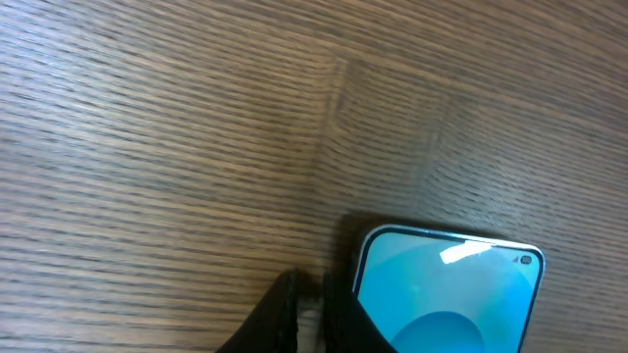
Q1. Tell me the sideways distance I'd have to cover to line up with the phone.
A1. 4.5cm to the right

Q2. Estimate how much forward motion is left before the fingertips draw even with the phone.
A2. around 0.8cm

